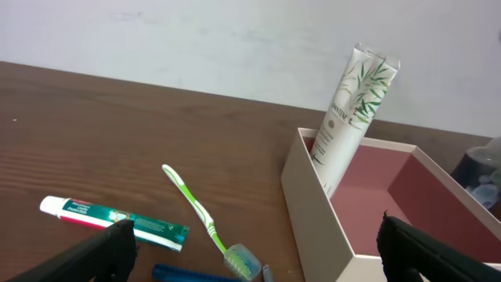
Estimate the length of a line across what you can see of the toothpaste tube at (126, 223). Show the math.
Real size ≈ 14.7 cm
Endpoints: (43, 200), (184, 239)
Size in the image = √((184 - 43)² + (239 - 200)²) = 146 px
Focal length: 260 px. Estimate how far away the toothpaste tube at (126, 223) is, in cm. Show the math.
Depth = focal length · real size / size in the image = 260 · 14.7 / 146 = 26.2 cm
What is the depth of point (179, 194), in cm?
32.3
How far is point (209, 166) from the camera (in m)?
0.382
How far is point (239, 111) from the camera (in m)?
0.559
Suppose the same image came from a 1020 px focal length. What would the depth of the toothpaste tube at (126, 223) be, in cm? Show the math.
Depth = focal length · real size / size in the image = 1020 · 14.7 / 146 = 102.7 cm
